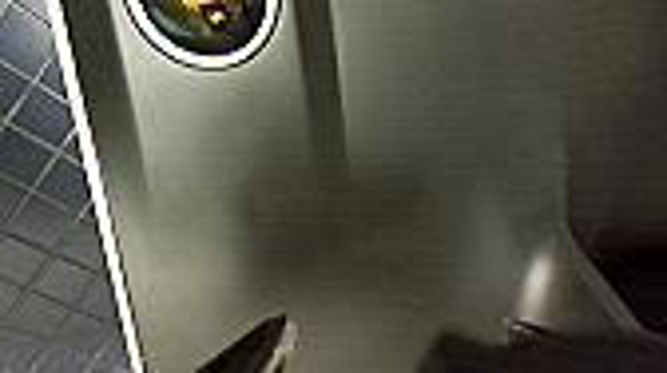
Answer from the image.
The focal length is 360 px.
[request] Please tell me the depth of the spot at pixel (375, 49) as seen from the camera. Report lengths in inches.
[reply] It's 6 in away.
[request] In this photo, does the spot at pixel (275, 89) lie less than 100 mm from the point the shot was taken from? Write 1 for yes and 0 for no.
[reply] 0
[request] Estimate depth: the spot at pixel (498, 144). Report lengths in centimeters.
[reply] Depth: 16 cm.
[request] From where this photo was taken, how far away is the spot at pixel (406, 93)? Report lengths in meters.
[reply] It's roughly 0.15 m from the lens.
